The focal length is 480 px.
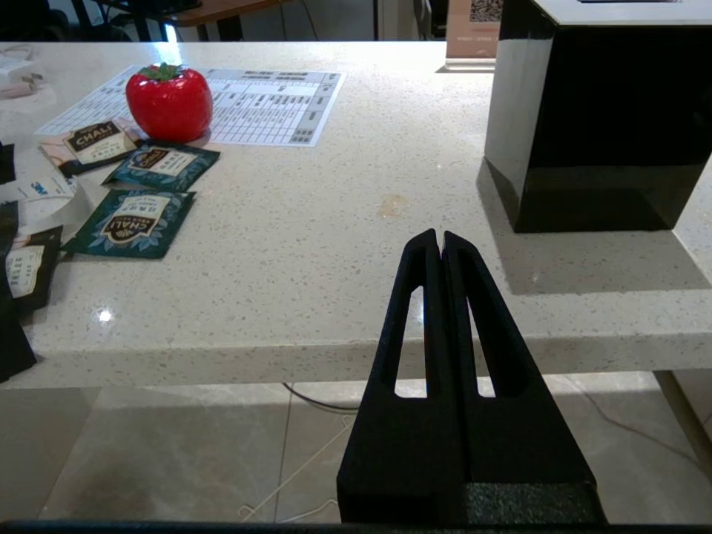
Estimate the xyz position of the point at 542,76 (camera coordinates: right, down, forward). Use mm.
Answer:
(117, -121, 293)

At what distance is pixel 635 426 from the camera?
3.748ft

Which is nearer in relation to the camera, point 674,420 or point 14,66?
point 14,66

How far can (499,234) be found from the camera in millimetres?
376

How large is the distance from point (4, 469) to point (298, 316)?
1073 mm

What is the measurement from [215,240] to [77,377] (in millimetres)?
130

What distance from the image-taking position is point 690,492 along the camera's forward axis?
1.02 meters

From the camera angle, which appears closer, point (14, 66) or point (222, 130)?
point (222, 130)

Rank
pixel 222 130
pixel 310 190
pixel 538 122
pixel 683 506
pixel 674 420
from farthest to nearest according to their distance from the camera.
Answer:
1. pixel 674 420
2. pixel 683 506
3. pixel 222 130
4. pixel 310 190
5. pixel 538 122

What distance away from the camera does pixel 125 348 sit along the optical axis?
0.31 m

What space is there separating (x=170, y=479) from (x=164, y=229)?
0.99 metres

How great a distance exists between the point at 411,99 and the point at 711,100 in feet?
1.16

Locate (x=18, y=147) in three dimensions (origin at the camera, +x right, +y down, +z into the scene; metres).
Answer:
(-0.342, -0.121, 0.522)

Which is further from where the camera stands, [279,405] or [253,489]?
[279,405]

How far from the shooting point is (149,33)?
49.59 inches

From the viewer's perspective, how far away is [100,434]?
127.2 cm

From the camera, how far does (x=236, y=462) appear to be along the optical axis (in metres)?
1.19

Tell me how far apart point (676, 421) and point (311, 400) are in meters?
0.94

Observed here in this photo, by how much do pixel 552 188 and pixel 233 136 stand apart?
335mm

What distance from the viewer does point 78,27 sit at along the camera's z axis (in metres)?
1.34

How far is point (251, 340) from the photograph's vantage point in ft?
1.00

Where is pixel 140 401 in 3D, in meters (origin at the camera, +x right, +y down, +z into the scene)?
(-0.561, 0.352, 1.315)

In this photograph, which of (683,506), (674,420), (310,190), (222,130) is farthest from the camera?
(674,420)
